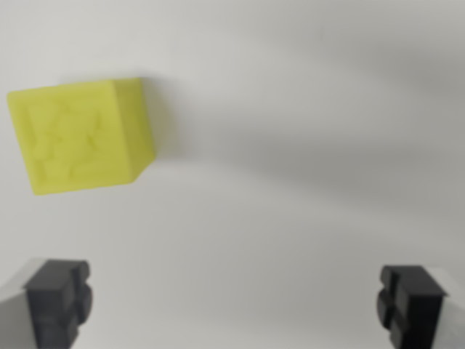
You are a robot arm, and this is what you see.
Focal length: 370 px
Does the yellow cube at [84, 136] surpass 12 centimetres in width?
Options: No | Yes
No
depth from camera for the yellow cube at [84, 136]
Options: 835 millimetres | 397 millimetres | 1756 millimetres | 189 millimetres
189 millimetres
